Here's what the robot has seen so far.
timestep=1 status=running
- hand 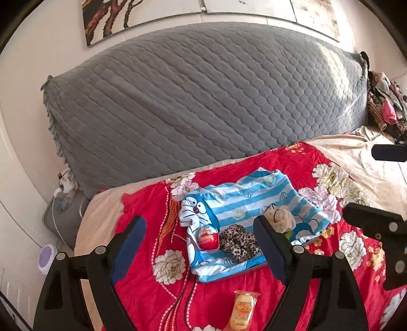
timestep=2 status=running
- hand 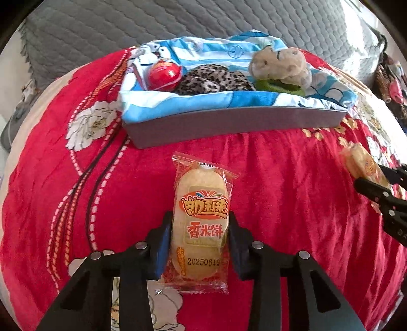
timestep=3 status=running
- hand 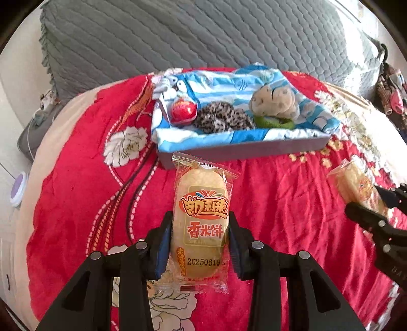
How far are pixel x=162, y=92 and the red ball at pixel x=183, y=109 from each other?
66 millimetres
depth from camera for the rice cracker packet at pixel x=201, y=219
98 millimetres
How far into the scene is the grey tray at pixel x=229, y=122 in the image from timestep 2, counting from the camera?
145 millimetres
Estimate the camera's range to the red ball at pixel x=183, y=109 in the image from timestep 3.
243 millimetres
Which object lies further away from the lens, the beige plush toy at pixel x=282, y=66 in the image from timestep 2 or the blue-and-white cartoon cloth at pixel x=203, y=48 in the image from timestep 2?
the blue-and-white cartoon cloth
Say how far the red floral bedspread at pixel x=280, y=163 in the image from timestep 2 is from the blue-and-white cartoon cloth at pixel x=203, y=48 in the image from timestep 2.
262 millimetres
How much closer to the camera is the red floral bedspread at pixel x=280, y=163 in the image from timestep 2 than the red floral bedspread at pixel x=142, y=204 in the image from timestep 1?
344 millimetres
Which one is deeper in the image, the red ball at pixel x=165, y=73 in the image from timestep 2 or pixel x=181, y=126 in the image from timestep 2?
the red ball at pixel x=165, y=73 in the image from timestep 2
